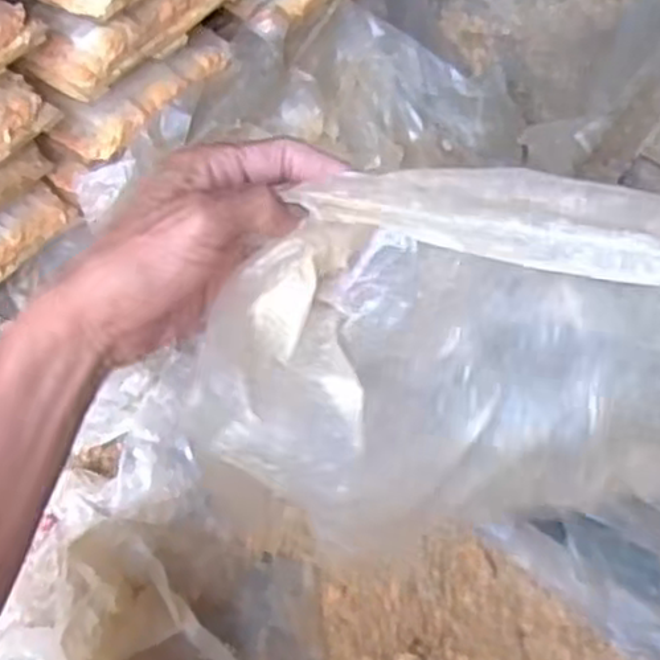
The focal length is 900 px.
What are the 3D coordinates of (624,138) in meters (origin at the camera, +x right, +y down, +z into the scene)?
(0.210, -0.141, 0.706)

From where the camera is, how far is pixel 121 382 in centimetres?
80.4

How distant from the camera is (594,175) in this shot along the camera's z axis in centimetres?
67.8

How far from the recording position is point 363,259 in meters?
0.433

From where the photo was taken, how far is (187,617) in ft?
2.412

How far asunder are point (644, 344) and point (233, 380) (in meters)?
0.218

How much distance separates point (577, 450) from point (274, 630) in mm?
369

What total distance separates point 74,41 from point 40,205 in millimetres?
182

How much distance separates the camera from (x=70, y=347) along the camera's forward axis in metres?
0.405

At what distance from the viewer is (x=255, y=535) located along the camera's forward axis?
0.818m

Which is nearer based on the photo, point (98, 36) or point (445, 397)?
point (445, 397)

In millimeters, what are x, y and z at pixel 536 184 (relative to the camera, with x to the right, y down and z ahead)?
(85, -62, 405)

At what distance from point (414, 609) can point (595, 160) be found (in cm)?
39.8

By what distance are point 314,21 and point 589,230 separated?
67.6 centimetres

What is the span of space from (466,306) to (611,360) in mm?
93

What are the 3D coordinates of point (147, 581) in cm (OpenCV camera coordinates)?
(-15.4, 21.0, 74.4)

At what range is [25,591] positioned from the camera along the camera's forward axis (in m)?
0.723

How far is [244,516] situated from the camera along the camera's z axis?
81.6 cm

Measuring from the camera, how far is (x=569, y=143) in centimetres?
71.0
